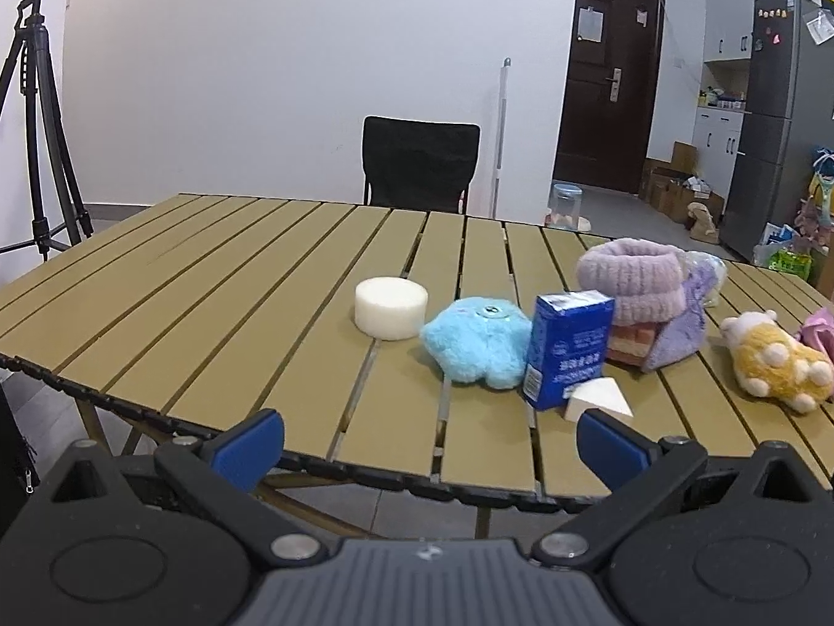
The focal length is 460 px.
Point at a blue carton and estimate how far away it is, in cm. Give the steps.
Location: (567, 348)
Edge pixels: (559, 406), (576, 292)
Size in the image = √((576 − 559)² + (406 − 292)²) = 115 px
Actual size ≈ 7.7 cm
Depth = focal length × actual size ÷ size in the image = 460 × 7.7 ÷ 115 = 30.8 cm
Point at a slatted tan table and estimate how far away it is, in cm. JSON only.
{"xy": [188, 283], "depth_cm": 42.4}
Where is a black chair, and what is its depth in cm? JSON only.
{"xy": [420, 163], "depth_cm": 137.1}
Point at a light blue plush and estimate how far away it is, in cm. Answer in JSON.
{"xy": [474, 342], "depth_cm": 31.6}
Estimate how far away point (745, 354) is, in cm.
32.0
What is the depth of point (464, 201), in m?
1.446
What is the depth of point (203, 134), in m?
1.870
